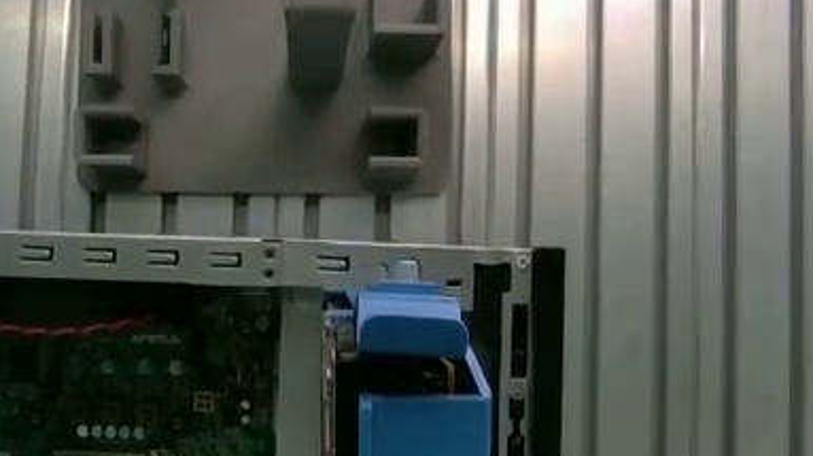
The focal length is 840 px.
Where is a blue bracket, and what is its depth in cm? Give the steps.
Location: (425, 444)
Opposite edges: (360, 424), (492, 423)
Apparent size = sqrt((492 - 360)^2 + (424 - 423)^2) = 132 px
Actual size: about 2.0 cm
Depth = focal length * actual size / apparent size = 840 * 2.0 / 132 = 12.7 cm
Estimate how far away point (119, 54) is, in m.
0.460
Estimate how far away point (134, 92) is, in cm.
46.0
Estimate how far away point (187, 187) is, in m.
0.460
